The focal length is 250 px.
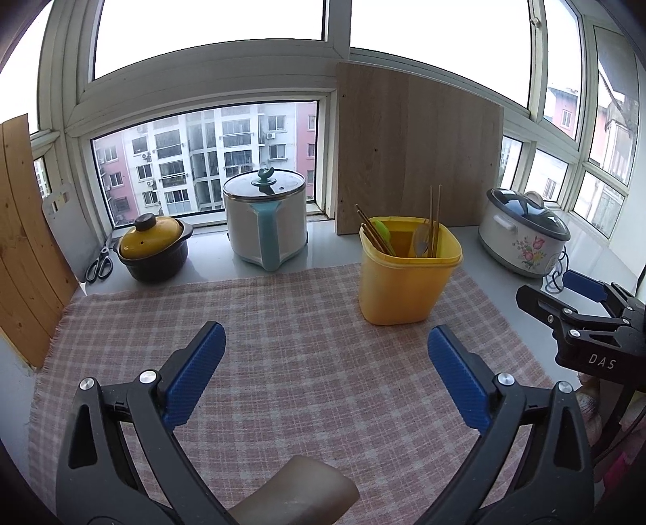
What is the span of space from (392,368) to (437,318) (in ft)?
0.459

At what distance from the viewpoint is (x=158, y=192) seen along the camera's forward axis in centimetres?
56.2

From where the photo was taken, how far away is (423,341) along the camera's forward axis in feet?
1.177

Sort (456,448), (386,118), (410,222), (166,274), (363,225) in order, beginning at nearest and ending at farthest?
(456,448) → (363,225) → (410,222) → (166,274) → (386,118)

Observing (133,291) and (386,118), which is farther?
(386,118)

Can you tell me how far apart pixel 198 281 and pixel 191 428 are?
0.294 meters

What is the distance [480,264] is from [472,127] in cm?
39.2

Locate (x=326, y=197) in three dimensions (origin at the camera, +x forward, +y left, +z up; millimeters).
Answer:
(662, -6, 156)

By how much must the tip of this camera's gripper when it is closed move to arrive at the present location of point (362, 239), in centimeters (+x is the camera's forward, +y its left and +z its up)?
(20.8, -5.3, 5.6)

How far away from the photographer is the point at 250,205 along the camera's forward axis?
1.352 ft

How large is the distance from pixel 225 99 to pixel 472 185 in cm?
71.4

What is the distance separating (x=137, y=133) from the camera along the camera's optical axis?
0.450 metres

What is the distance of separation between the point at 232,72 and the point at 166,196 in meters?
0.375

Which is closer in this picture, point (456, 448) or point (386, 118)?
point (456, 448)

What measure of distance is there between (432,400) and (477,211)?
2.083 feet

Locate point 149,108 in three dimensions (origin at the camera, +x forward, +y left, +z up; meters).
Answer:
(0.381, 0.391, 0.328)

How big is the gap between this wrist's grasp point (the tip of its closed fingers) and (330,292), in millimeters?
316

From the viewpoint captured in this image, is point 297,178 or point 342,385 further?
point 297,178

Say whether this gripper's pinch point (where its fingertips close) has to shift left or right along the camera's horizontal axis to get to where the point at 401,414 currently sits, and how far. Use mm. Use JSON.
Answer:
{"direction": "right", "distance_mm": 101}

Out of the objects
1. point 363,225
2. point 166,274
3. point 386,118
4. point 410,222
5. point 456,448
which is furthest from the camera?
point 386,118

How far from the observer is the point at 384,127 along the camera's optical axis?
0.511 metres

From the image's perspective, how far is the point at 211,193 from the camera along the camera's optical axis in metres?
0.615

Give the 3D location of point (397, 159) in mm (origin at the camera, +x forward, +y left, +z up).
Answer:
(554, -178, 230)

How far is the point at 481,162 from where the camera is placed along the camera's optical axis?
0.608 meters

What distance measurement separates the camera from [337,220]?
0.594 m

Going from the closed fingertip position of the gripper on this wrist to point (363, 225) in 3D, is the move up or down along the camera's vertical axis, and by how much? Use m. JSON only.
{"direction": "up", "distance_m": 0.078}

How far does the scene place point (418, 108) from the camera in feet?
1.645
